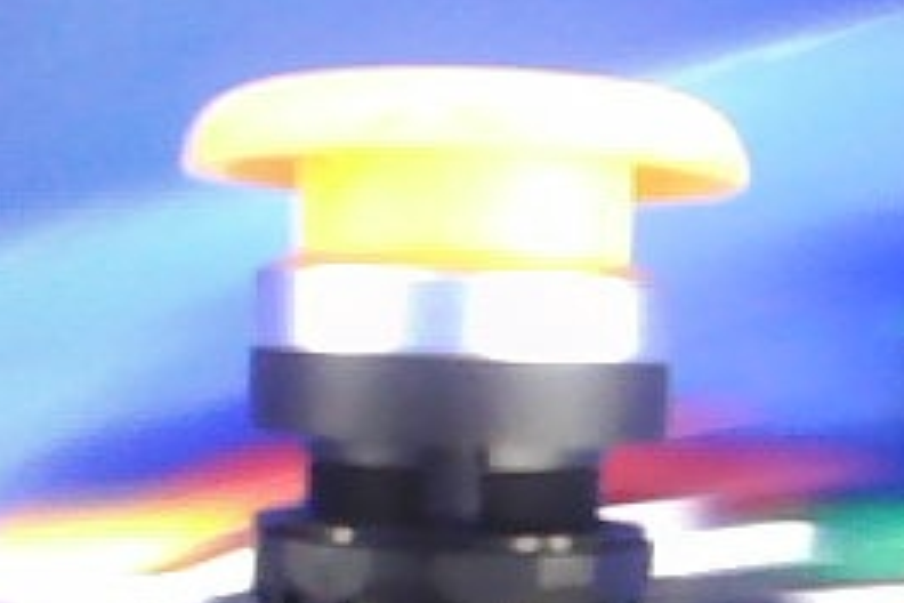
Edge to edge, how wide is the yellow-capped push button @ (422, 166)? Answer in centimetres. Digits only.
1.2
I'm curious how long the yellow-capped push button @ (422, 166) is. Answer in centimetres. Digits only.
3.6
